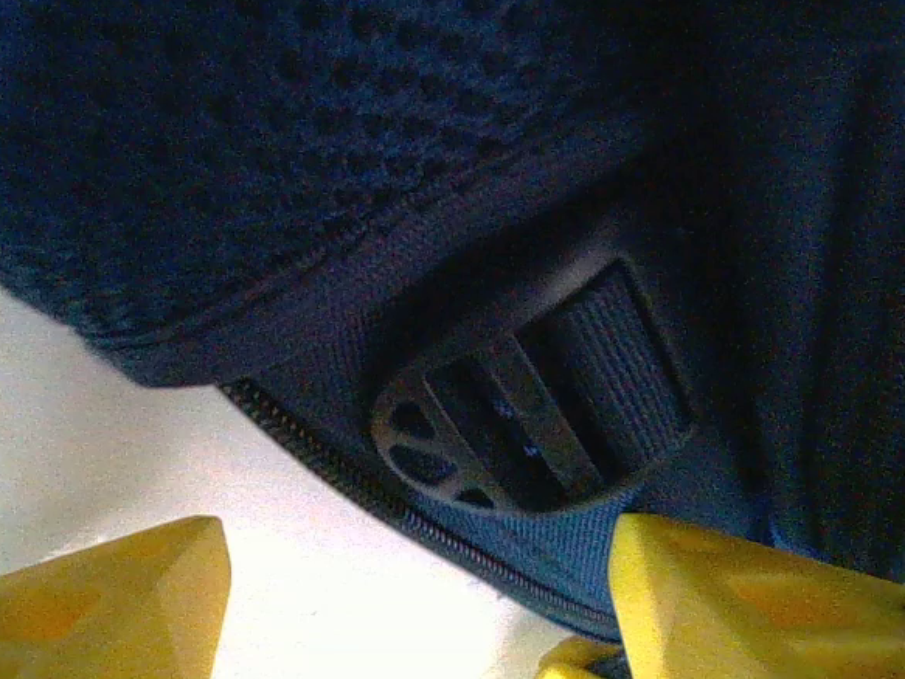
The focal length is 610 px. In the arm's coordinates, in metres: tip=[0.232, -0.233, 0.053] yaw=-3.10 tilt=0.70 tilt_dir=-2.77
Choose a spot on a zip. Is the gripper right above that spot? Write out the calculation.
Zip: at (255, 403)
Spot straight below the gripper: (367, 506)
Error right in the picture ≈ -0.017 m
Error up in the picture ≈ 0.022 m
Picture right, in the arm's axes = (cos(yaw), sin(yaw)) = (cos(-3.10), sin(-3.10)) = (-0.999, -0.042)
Picture up, in the arm's axes = (-sin(yaw), cos(yaw)) = (0.042, -0.999)
Move = error right × picture right + error up × picture up = -0.017 × (-0.999, -0.042) + 0.022 × (0.042, -0.999) = (0.018, -0.021) m
New position = tip + move = (0.232, -0.233) + (0.018, -0.021) = (0.250, -0.254) m
Distance to move = √(0.018² + (-0.021)²) = 0.028 m
Lined up (within 0.02 m)? 0.028 ≥ 0.02, so no
